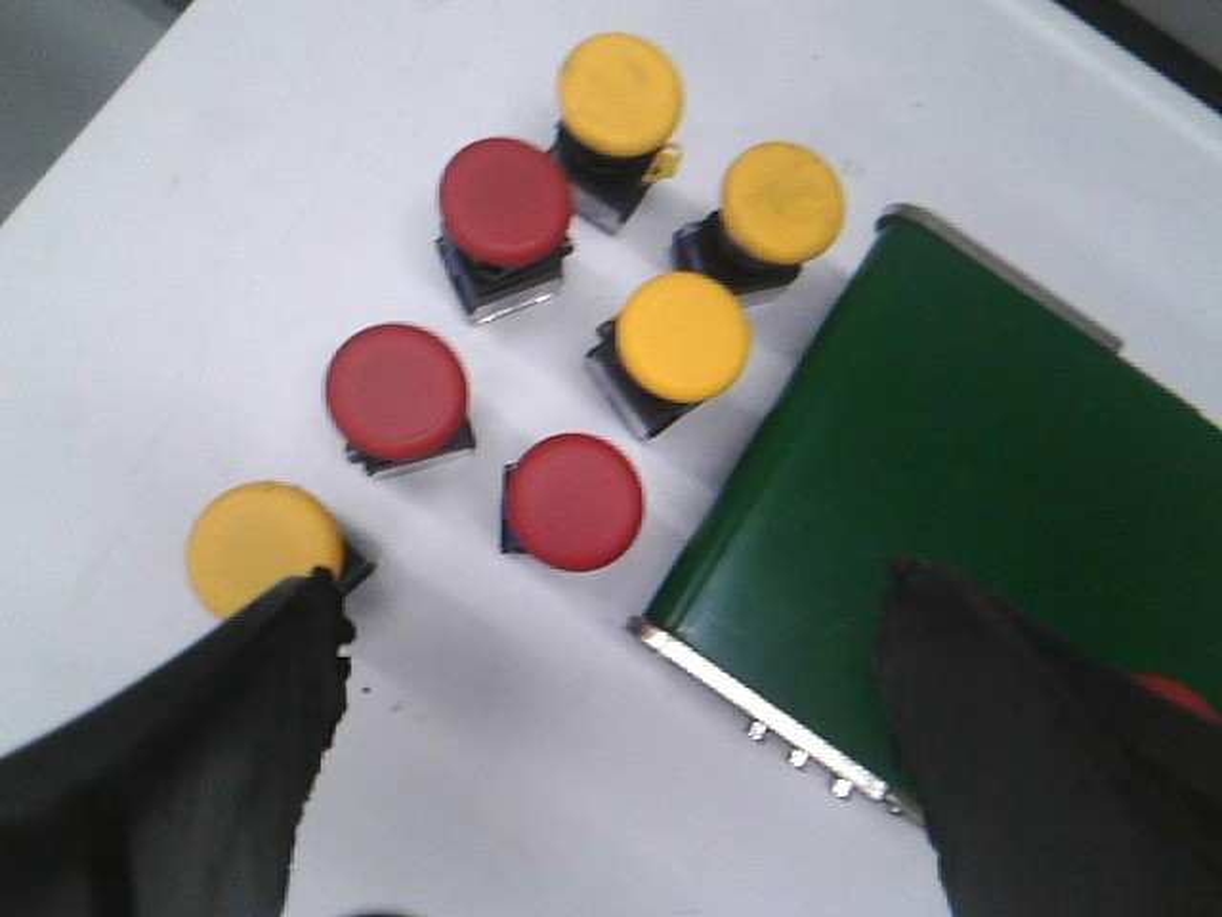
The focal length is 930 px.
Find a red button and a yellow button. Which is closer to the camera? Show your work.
Red button: at (506, 199), depth ≈ 26.5 cm
Yellow button: at (264, 533), depth ≈ 24.1 cm
Comparison: 24.1 < 26.5
Answer: yellow button
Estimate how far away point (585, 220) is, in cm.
34.5
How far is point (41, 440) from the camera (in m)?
0.307
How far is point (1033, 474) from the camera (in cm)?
28.1
